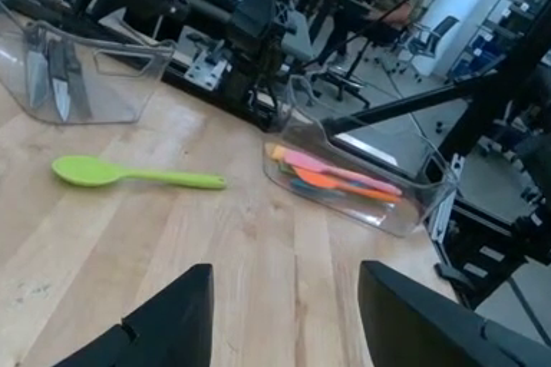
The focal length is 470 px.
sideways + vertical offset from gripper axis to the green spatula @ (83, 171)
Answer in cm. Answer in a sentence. In the gripper's frame, pointing the fingers straight at the green spatula @ (83, 171) calls for a shift of 16.0 centimetres to the left and 7.4 centimetres down.
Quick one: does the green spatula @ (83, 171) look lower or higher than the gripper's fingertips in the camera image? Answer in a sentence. In the camera image, the green spatula @ (83, 171) appears higher than the gripper's fingertips.
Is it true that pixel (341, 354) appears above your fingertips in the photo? No.
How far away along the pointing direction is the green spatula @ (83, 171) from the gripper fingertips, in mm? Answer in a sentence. In the pointing direction, the distance still to close between the jaws and the green spatula @ (83, 171) is 329 millimetres.
